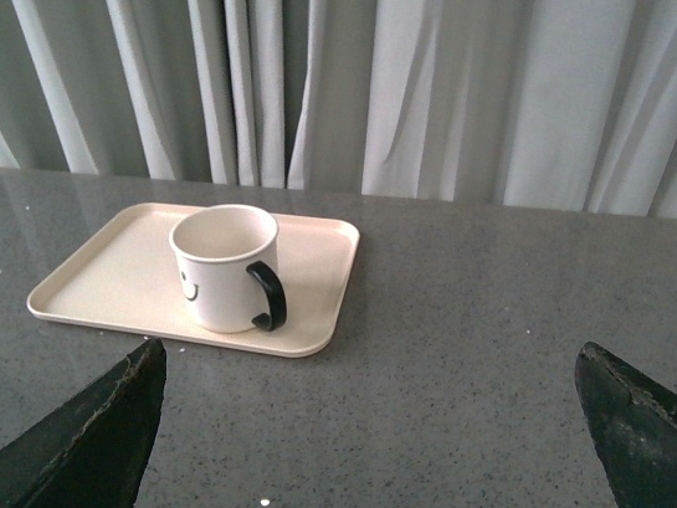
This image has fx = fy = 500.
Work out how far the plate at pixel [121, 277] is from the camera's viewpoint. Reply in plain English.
Relative to the camera, the plate at pixel [121, 277] sits at a depth of 515 mm.

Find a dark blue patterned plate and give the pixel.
This image doesn't seem to have a dark blue patterned plate in it.

